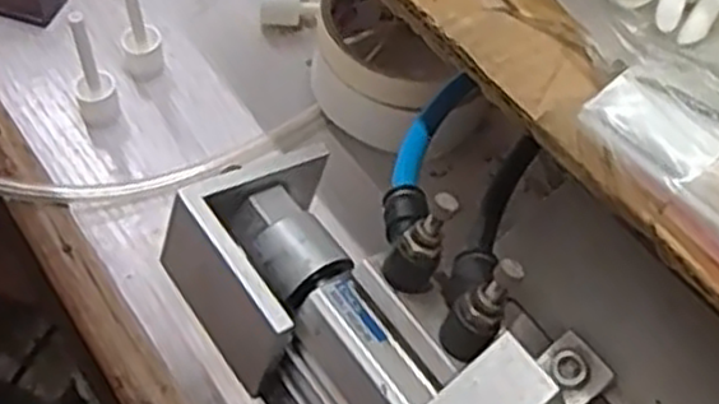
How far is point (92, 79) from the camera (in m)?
0.394
